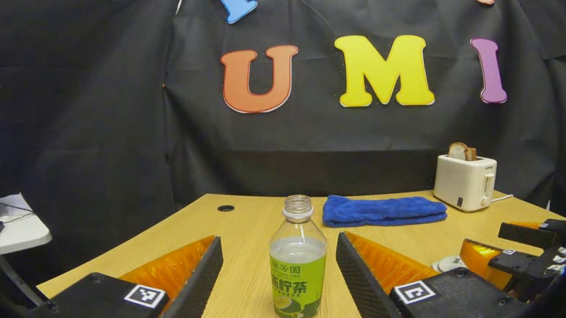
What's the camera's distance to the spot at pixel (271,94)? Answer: It's roughly 842 mm from the lens.
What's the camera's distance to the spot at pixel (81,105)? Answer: It's roughly 523 mm from the lens.
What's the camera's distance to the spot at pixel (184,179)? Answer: It's roughly 893 mm from the lens.
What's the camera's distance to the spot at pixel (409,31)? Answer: It's roughly 725 mm from the lens.
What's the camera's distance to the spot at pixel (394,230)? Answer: It's roughly 494 mm from the lens.
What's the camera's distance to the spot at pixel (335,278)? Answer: It's roughly 334 mm from the lens.
